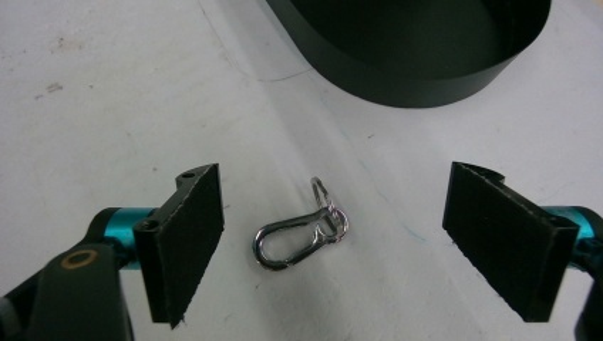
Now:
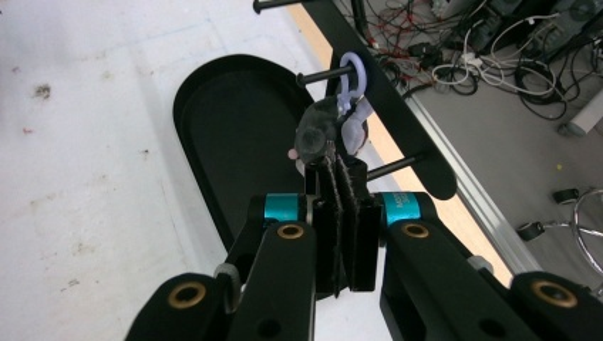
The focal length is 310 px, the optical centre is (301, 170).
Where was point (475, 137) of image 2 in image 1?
hidden
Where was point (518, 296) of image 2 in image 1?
on the gripper
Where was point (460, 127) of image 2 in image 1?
hidden
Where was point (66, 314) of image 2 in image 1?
[45, 129]
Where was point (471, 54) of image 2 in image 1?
out of view
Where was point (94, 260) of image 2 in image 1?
[85, 59]
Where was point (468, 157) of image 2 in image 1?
hidden
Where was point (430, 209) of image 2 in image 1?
on the gripper
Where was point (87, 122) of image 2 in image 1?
out of view
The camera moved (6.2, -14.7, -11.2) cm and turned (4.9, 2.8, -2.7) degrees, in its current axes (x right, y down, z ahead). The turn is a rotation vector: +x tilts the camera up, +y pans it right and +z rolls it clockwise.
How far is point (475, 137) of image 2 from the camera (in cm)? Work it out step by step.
Same point in image 1: hidden, so can't triangulate
Estimated depth: about 121.8 cm
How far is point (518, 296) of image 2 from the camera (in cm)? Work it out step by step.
Same point in image 1: it moves with the camera, so can't triangulate
Estimated depth: about 5.5 cm
